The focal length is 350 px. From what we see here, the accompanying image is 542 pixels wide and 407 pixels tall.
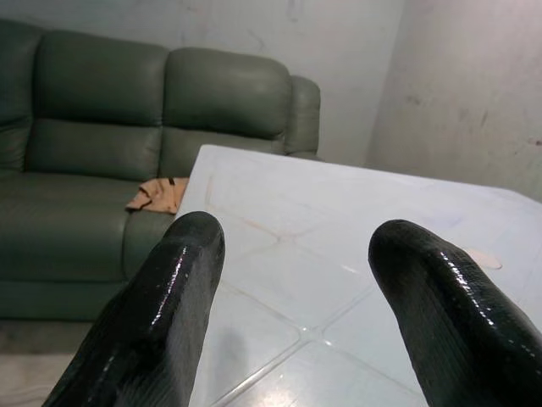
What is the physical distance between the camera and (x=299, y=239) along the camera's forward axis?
41.4cm

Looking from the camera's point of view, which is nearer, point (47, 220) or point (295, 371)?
point (295, 371)

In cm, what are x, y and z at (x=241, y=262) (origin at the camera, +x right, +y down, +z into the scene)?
(-3.0, 6.3, 34.7)

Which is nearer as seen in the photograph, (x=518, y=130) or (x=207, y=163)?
(x=207, y=163)

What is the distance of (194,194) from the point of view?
49.1cm

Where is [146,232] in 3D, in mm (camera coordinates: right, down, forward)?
(-347, 92, 952)

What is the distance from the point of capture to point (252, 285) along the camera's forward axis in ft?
1.03

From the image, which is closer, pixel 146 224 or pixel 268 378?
pixel 268 378

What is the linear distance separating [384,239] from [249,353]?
0.18 meters

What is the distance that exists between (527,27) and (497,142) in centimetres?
31.7

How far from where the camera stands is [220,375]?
0.22 meters

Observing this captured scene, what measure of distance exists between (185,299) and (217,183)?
496mm

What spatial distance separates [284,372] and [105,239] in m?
0.84

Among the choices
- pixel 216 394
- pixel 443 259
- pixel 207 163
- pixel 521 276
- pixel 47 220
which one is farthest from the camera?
pixel 47 220

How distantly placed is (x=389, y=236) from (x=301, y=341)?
0.626 feet

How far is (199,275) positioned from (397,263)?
0.05 metres

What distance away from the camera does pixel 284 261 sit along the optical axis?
1.185 ft

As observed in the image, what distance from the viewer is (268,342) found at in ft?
0.83

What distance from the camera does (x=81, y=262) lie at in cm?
94.0

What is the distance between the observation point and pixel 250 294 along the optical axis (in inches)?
11.86

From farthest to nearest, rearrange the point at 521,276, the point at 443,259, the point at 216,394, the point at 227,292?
the point at 521,276 → the point at 227,292 → the point at 216,394 → the point at 443,259

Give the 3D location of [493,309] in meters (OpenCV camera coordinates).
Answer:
(0.039, 0.020, 0.061)

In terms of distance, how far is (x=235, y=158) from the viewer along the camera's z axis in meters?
0.77
